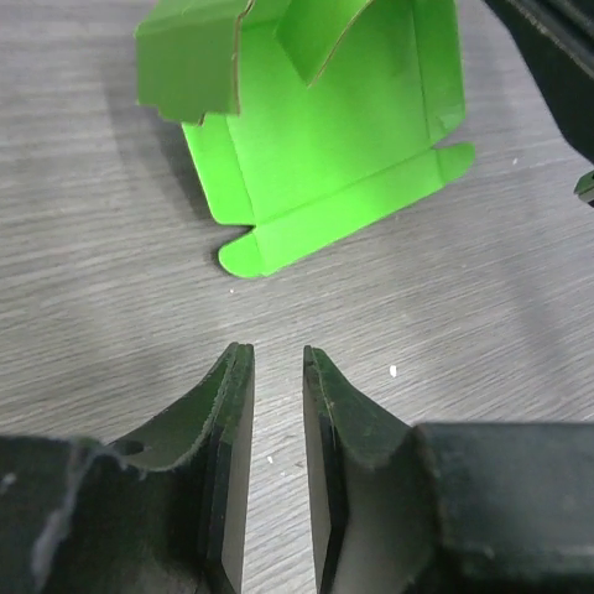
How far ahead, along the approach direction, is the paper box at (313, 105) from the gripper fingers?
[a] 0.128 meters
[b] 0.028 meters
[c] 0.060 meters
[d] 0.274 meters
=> a
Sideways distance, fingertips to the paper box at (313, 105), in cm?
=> 1.6 centimeters to the right
